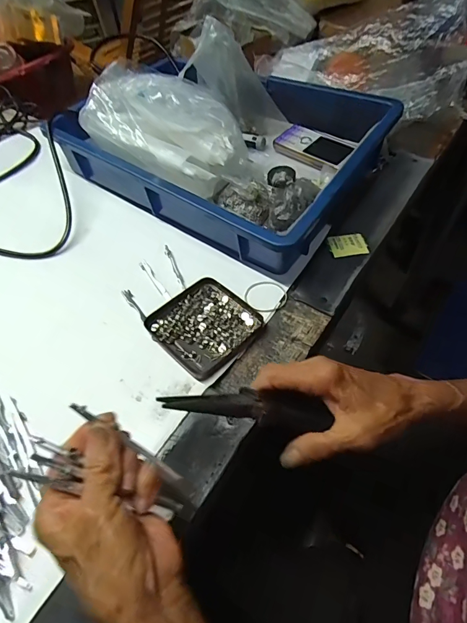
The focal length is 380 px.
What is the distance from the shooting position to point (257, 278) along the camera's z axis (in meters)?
0.450

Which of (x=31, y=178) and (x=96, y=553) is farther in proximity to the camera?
(x=31, y=178)

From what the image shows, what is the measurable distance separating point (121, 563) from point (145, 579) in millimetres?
15

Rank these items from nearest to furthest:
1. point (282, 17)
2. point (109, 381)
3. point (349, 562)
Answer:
1. point (109, 381)
2. point (349, 562)
3. point (282, 17)

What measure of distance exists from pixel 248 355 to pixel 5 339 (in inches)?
10.70

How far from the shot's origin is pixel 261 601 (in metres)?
0.398

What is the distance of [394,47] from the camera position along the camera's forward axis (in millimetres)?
568

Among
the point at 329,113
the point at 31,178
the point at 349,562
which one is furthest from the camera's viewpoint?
the point at 31,178

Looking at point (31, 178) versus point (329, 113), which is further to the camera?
point (31, 178)

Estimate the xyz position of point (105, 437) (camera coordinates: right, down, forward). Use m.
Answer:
(-0.079, 0.077, 0.233)

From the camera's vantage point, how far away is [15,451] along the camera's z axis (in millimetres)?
336

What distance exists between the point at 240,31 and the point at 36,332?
31.29 inches

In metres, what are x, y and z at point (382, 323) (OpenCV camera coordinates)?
(0.458, 0.037, 1.166)

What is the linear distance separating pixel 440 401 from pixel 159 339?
0.263 meters

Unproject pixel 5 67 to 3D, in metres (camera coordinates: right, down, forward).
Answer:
(-0.531, -0.569, 0.885)

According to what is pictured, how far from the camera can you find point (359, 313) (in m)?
1.174

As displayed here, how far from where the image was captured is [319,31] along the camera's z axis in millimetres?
806

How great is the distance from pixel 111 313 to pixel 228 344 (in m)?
0.144

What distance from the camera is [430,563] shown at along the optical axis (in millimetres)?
281

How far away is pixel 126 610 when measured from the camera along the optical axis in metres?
0.180

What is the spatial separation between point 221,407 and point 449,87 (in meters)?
0.564

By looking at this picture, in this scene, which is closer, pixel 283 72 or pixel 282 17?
pixel 283 72

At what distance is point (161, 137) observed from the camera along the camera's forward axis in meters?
0.501
